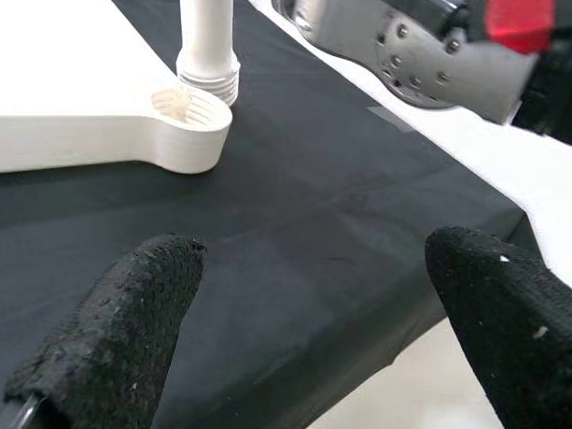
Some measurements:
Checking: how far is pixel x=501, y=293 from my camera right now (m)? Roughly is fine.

0.07

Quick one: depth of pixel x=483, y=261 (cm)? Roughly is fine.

8

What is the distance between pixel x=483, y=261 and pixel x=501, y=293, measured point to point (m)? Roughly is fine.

0.01

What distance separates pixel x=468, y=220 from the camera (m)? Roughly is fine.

0.35

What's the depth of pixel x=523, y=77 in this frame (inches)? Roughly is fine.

5

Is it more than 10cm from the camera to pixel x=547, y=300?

no

